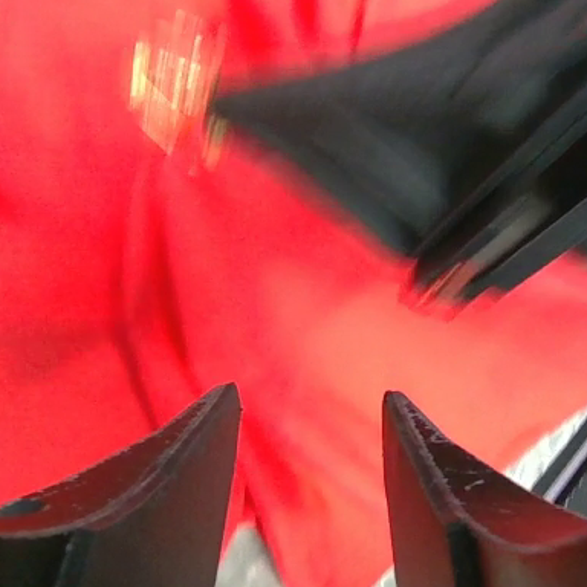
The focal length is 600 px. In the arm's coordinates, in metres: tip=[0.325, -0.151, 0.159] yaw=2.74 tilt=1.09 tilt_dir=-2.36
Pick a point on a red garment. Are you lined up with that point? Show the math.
Red garment: pixel (54, 285)
Where the gripper would land if it went straight down: (125, 389)
Offset right in the image: about -0.033 m
Offset up in the image: about 0.045 m
Image right, in the arm's axes = (cos(yaw), sin(yaw)) = (cos(2.74), sin(2.74)) = (-0.920, 0.391)
Image up, in the arm's axes = (-sin(yaw), cos(yaw)) = (-0.391, -0.920)
Move = offset right * image right + offset up * image up = -0.033 * (-0.920, 0.391) + 0.045 * (-0.391, -0.920) = (0.013, -0.054) m
New position = tip + move = (0.325, -0.151) + (0.013, -0.054) = (0.338, -0.205) m
Length of the move = sqrt(0.013^2 + (-0.054)^2) = 0.056 m
Lined up (within 0.02 m)? 0.056 >= 0.02, so no
